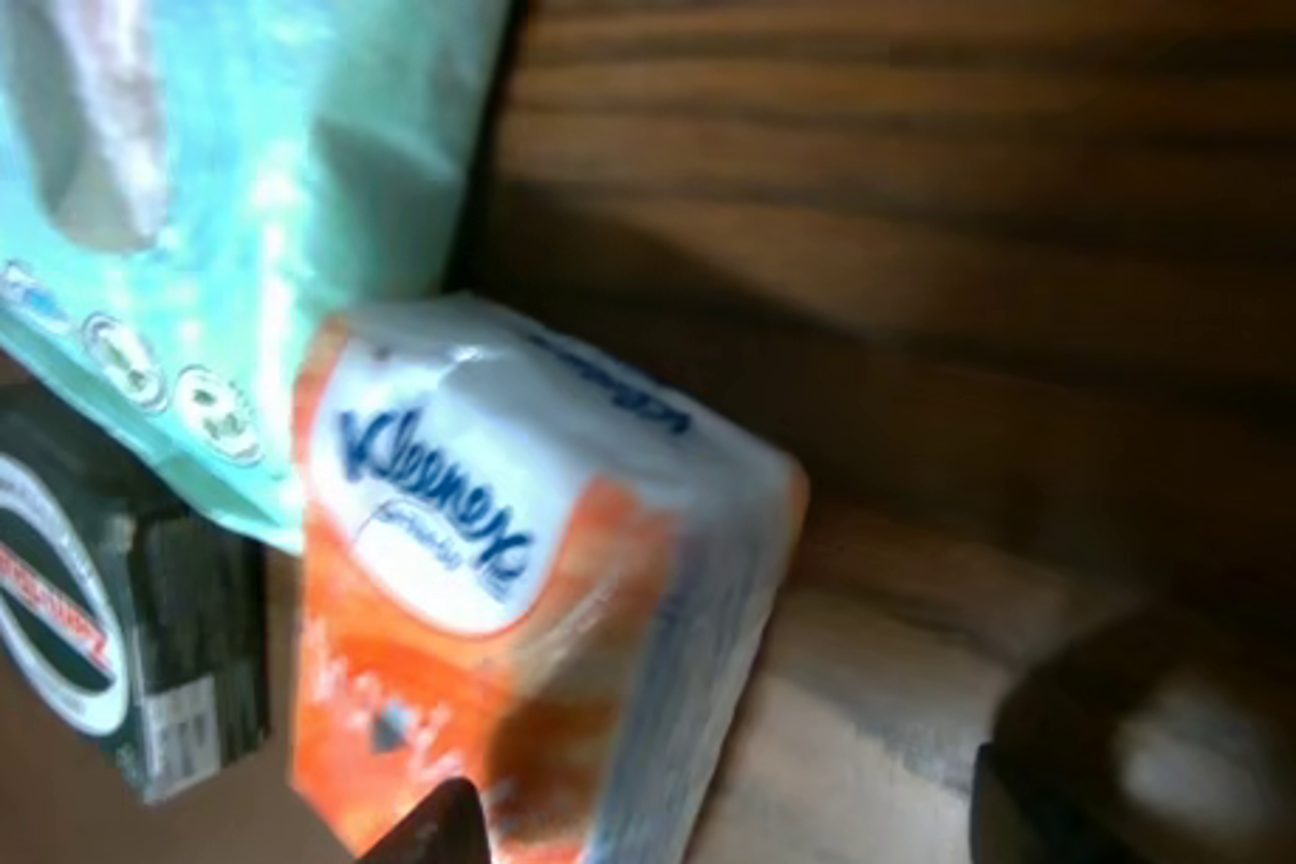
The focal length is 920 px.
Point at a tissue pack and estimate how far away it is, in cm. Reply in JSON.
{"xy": [537, 566], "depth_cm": 8.5}
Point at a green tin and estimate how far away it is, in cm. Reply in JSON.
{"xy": [88, 611], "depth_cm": 15.8}
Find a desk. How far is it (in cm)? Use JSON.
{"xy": [1218, 337], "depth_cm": 7.5}
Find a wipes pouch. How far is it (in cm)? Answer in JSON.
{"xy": [230, 196], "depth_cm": 9.8}
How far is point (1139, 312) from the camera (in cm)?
7.7
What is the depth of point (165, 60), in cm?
9.4
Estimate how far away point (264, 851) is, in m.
0.204
